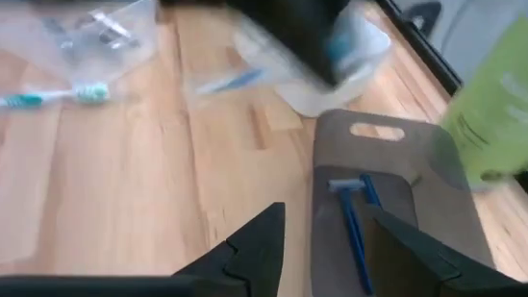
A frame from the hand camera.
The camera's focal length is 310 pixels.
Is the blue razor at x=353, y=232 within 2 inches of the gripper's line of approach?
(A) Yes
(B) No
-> B
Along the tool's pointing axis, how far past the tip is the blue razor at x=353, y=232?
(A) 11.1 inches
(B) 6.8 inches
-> B
